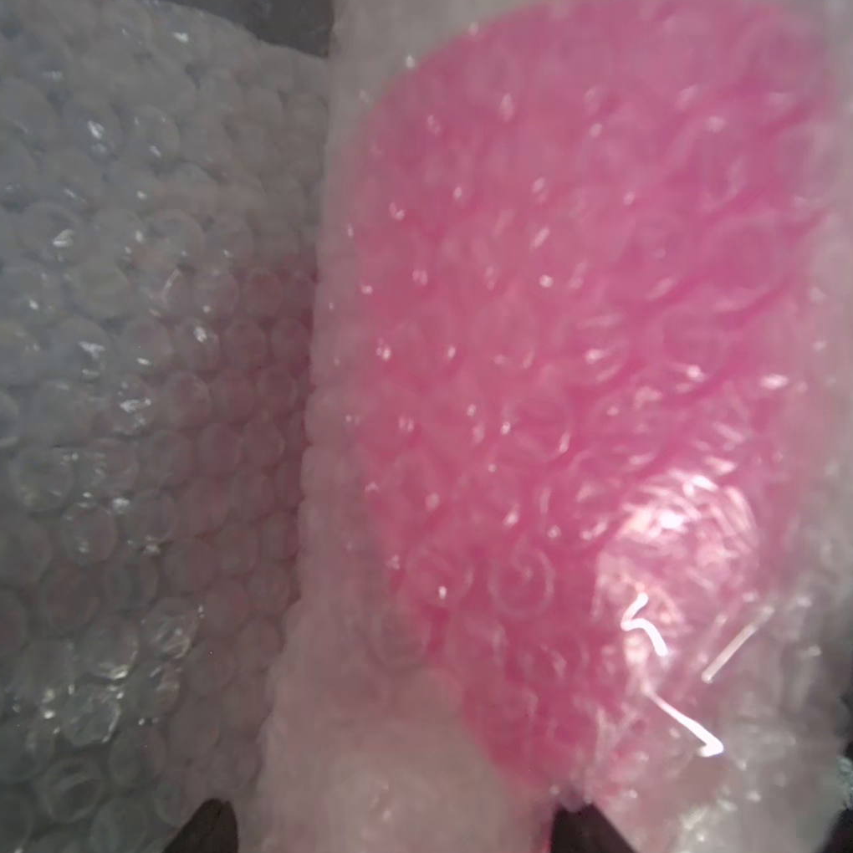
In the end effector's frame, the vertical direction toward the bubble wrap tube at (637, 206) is up.
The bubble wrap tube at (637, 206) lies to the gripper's right.
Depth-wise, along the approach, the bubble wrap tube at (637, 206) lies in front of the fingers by 0.5in.
